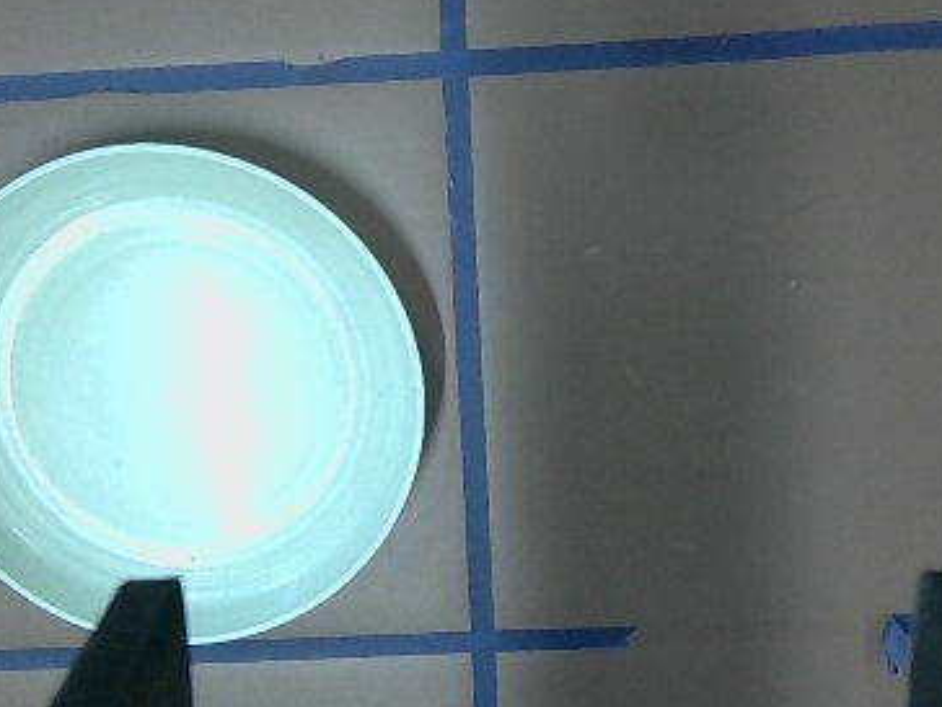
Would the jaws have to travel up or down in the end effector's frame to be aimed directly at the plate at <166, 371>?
down
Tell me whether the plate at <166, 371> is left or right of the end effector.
left
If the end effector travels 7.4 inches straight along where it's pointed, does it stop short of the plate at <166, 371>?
yes
